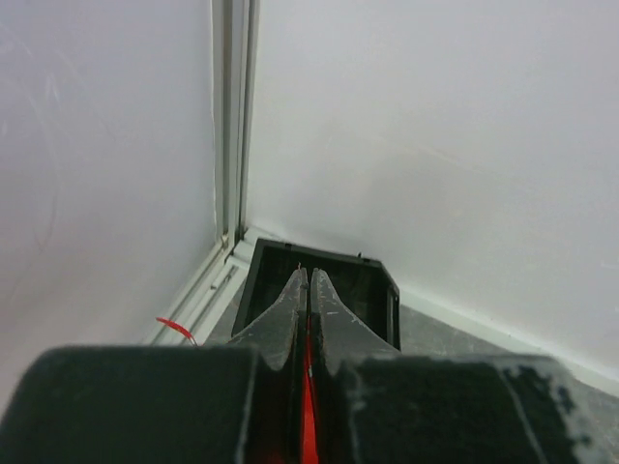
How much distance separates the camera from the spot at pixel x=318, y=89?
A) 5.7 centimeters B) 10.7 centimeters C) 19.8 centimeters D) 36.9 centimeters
D
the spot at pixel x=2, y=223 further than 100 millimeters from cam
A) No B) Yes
B
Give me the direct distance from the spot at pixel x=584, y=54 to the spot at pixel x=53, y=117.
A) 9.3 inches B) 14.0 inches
B
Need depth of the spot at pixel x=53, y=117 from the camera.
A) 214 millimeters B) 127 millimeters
A
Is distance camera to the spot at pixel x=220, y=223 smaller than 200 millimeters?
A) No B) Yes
A
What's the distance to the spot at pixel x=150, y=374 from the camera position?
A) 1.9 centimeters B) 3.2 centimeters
B
